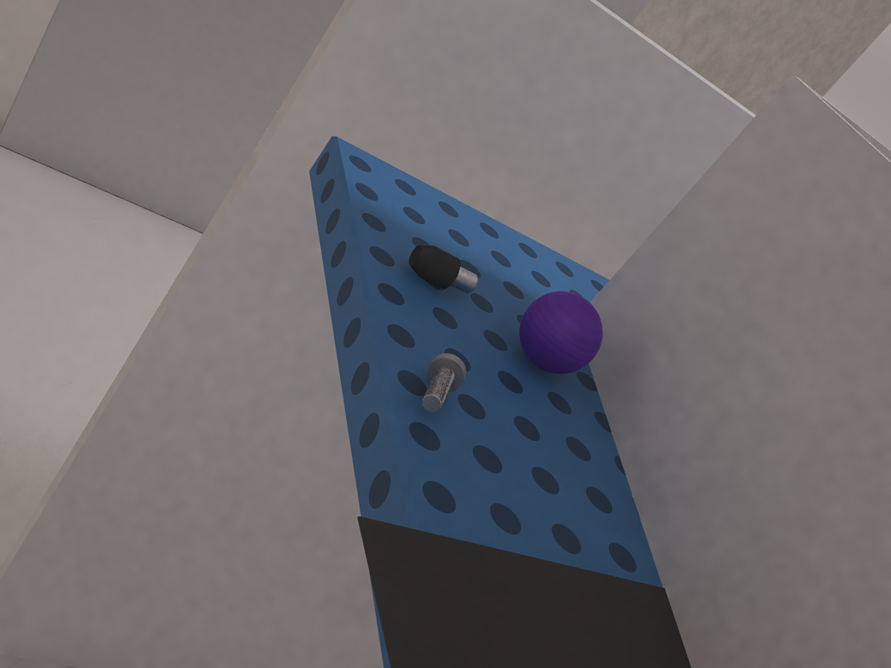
Q1. how wide would u say the ball at (560, 332) is
A1. roughly 3.9 cm

Q2. I'd like the distance from the camera to the plug at (442, 269).
A2. roughly 44.3 cm

Q3. Find the distance between the ball at (560, 332) and the camera.
A3. roughly 43.0 cm

Q4. How far back from the lens is the bolt at (442, 380)?
A4. roughly 36.7 cm

